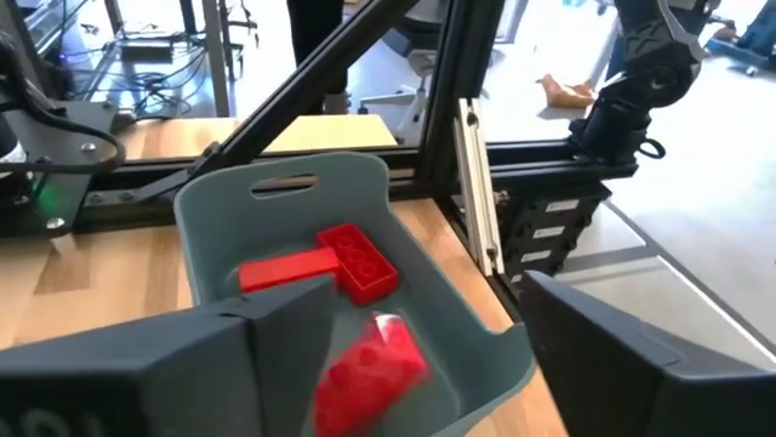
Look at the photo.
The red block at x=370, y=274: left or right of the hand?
Left.
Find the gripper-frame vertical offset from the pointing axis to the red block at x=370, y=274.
Down: 0.075 m.
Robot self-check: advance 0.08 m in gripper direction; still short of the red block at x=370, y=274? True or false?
True.
